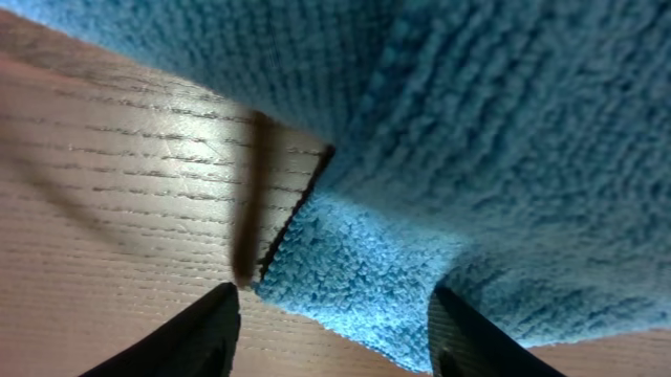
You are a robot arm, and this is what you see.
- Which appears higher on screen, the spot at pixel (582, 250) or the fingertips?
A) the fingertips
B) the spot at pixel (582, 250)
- B) the spot at pixel (582, 250)
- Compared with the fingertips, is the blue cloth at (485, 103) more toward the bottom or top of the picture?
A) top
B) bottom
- A) top
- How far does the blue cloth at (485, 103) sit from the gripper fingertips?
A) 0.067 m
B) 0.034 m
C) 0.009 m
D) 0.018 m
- A) 0.067 m
